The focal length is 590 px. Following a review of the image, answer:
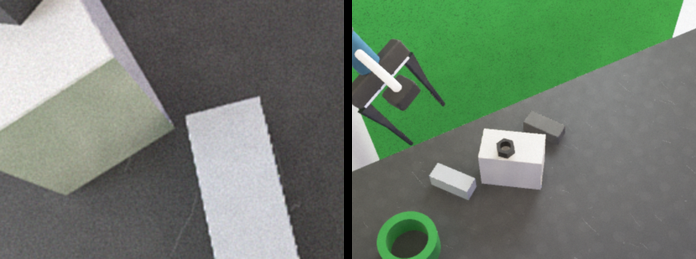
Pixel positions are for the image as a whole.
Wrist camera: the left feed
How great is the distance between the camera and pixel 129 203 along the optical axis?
29.4cm

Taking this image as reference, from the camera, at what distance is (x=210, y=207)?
24.9 cm

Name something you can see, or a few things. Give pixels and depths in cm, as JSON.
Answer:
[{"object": "box", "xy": [4, 74], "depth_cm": 21.4}, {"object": "block", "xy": [244, 203], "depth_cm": 24.7}]

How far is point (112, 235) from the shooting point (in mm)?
291

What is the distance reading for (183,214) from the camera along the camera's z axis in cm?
28.6

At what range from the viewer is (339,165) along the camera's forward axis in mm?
275
